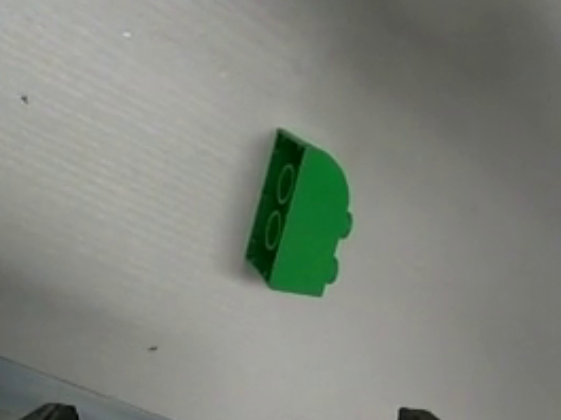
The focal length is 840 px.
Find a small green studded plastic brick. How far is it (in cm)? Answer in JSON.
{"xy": [304, 219], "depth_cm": 26.2}
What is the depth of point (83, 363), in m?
0.296
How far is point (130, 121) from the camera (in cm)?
26.7
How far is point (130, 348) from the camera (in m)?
0.298
